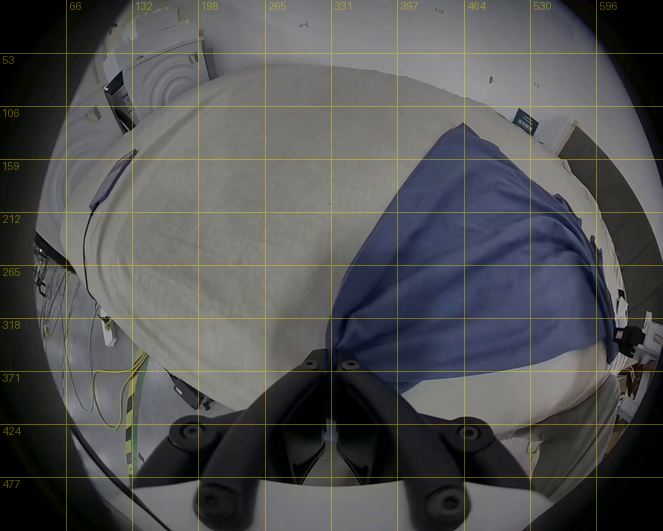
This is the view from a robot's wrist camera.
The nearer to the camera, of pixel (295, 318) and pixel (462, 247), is pixel (295, 318).
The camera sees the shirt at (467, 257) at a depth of 137 millimetres.
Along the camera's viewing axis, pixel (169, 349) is 111 millimetres out.
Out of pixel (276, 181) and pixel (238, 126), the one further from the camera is pixel (238, 126).
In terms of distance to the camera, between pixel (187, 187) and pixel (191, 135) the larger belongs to pixel (191, 135).
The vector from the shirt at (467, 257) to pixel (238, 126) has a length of 346 millimetres.
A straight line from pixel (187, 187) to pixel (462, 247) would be 291 millimetres long.
